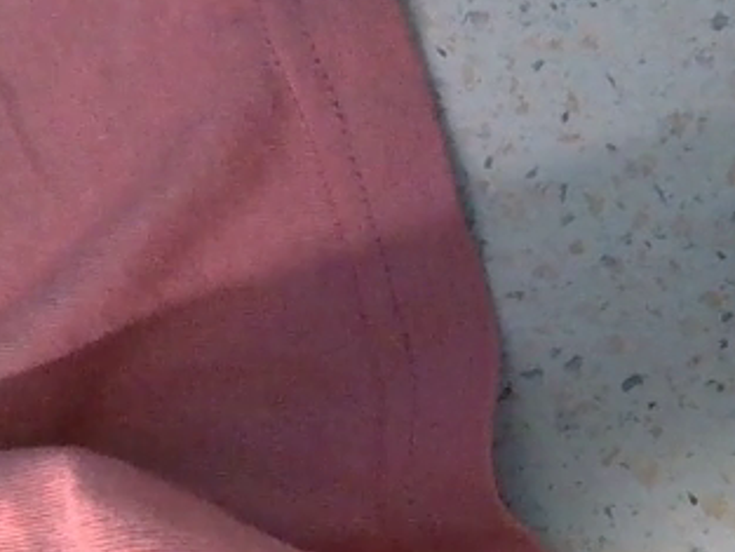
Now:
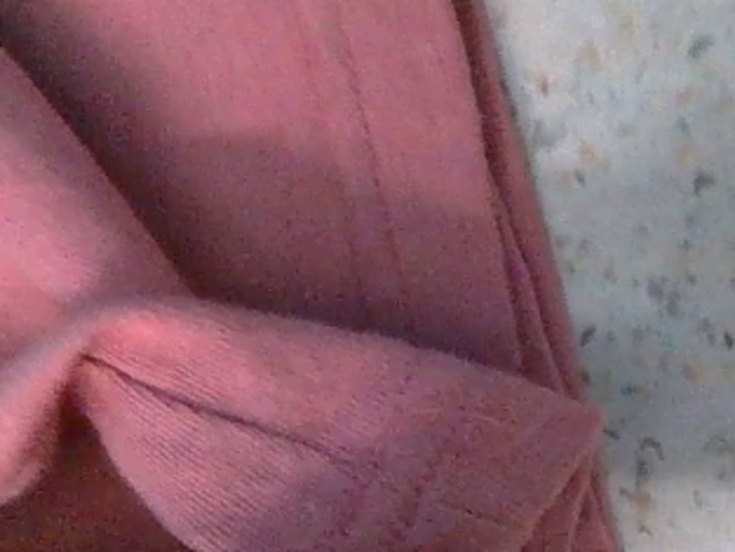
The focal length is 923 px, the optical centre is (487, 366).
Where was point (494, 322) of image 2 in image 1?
moved
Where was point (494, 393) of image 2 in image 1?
moved
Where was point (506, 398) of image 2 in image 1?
moved
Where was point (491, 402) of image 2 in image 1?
moved
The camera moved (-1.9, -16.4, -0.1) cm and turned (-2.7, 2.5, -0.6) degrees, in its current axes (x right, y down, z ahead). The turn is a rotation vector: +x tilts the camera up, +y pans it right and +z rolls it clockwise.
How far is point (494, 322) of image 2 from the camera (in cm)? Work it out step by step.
In image 1: it moved, so can't triangulate
Estimated depth ~ 10.8 cm
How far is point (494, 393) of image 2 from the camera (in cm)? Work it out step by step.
In image 1: it moved, so can't triangulate
Estimated depth ~ 9.7 cm
